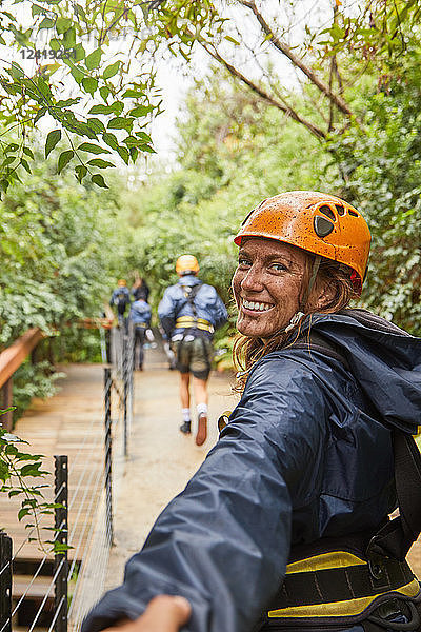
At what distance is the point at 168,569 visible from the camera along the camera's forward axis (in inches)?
34.5

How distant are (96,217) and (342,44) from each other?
7810 millimetres

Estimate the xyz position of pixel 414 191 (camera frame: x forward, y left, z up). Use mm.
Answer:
(4848, -1476, 904)

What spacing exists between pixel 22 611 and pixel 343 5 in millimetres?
4444

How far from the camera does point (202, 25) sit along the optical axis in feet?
9.63

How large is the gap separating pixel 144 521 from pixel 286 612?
170 inches

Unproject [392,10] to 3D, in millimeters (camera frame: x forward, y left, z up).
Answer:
(3213, -872, 1469)

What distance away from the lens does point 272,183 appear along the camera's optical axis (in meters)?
9.69

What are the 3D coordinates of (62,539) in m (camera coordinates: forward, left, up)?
(2.96, 0.66, -0.99)

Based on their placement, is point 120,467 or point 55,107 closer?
point 55,107

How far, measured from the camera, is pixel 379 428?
144cm

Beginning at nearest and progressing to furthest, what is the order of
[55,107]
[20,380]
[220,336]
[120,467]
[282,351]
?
[282,351] < [55,107] < [120,467] < [20,380] < [220,336]

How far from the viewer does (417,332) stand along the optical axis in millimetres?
5059

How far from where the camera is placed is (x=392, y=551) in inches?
59.9

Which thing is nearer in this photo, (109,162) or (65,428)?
(109,162)

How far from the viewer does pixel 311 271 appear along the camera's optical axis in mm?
1754

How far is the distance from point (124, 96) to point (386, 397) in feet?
3.46

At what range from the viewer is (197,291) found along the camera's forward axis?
26.5 ft

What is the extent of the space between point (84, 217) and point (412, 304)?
654cm

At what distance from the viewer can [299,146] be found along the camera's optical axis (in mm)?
10125

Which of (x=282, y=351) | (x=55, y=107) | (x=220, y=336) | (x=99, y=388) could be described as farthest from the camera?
(x=220, y=336)

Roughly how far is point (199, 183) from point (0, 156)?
49.6ft

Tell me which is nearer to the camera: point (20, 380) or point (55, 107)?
point (55, 107)
